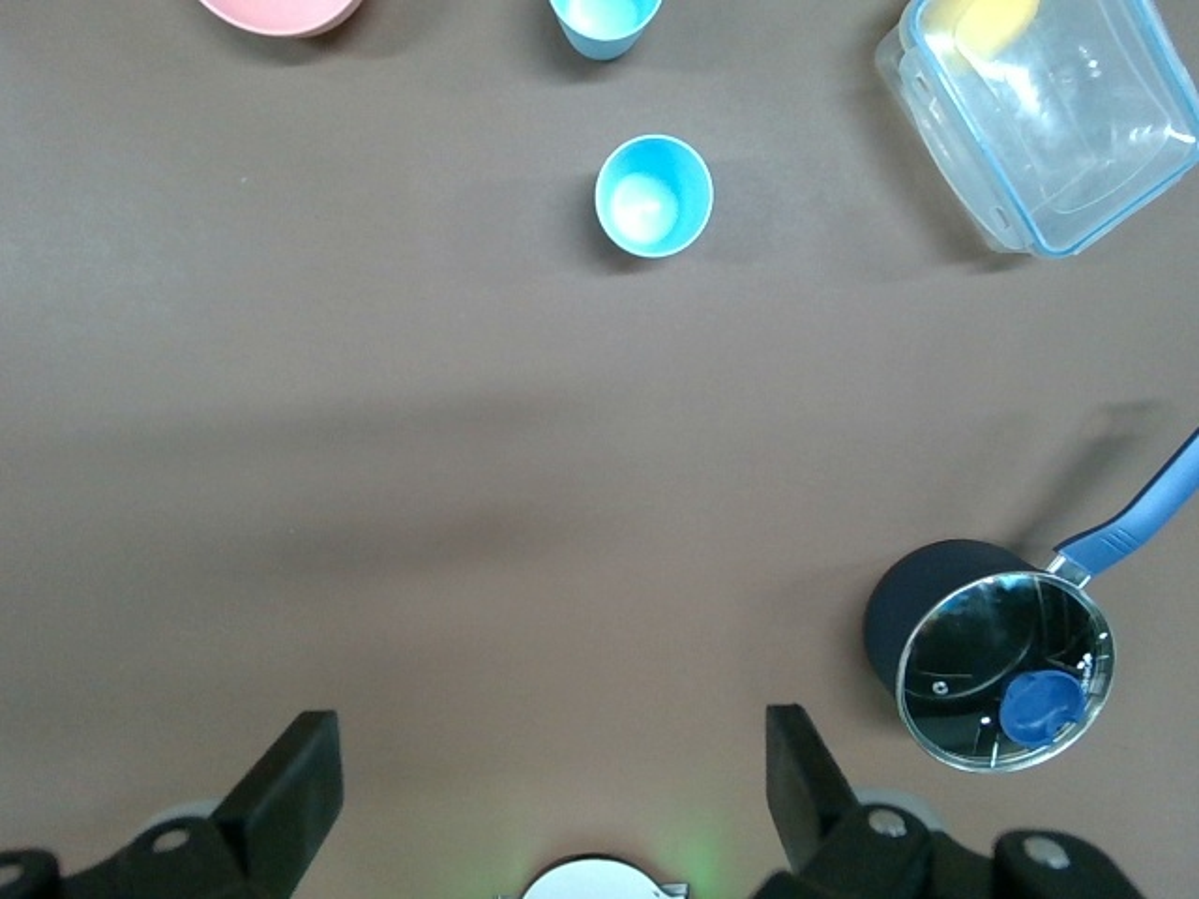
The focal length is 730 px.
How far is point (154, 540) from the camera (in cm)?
59.7
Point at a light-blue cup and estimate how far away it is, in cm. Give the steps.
Position in the image: (656, 182)
Edge pixels: (654, 135), (654, 257)
Apparent size = 257 − 135 = 122 px
Actual size ≈ 8.1 cm
Distance = focal length × actual size / apparent size = 730 × 8.1 / 122 = 48.5 cm
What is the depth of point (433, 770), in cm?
64.9
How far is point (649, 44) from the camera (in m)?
0.526
